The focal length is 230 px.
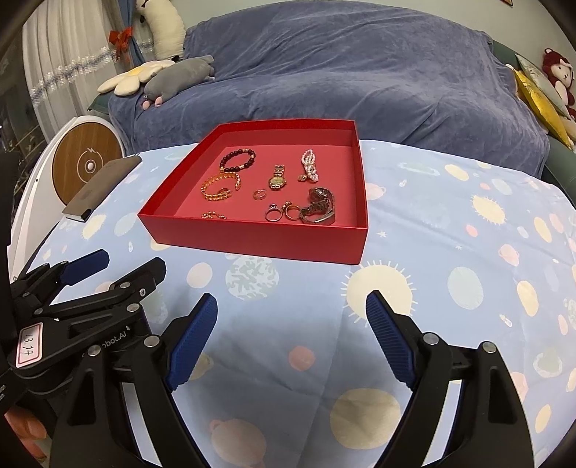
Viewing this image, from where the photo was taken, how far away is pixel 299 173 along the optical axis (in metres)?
0.31

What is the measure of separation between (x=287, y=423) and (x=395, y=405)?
3.13 inches

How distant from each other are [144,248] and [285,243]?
0.19 metres

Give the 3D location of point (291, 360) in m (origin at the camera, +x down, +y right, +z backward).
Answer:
(0.096, 0.002, -0.153)

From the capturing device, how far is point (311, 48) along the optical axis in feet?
2.75

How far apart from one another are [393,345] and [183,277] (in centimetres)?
20.2

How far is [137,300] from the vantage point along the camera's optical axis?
0.10 metres

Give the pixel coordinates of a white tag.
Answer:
(30, 344)

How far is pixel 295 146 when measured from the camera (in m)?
0.36

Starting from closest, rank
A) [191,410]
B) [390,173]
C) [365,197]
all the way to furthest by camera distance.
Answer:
[191,410] < [365,197] < [390,173]

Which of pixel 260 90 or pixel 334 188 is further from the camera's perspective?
pixel 260 90

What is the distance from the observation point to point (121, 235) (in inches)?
10.62

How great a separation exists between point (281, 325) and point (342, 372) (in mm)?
62

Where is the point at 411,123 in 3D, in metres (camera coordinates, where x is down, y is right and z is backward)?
(-0.385, 0.432, -0.636)

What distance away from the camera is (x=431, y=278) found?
0.18m

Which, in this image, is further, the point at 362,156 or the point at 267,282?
the point at 362,156

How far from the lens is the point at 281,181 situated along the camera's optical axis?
0.959 ft

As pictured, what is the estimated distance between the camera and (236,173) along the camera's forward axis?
1.028 feet
